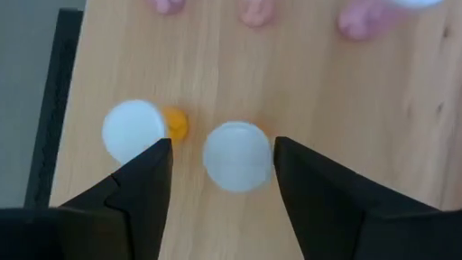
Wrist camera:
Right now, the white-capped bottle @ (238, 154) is 0.7 centimetres from the gripper tips.
